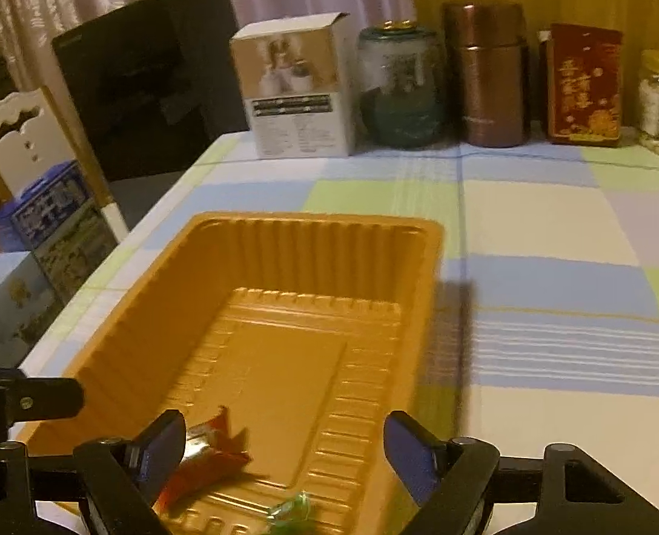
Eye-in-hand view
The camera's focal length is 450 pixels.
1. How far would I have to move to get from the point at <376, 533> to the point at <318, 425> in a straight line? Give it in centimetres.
12 cm
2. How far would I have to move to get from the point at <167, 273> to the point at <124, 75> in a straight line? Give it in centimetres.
66 cm
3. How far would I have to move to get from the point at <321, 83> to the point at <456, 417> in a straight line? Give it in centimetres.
43 cm
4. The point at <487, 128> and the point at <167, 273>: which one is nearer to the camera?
the point at <167, 273>
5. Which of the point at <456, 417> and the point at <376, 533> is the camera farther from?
the point at <456, 417>
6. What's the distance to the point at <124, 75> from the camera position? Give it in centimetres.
78 cm
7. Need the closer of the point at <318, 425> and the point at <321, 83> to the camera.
the point at <318, 425>
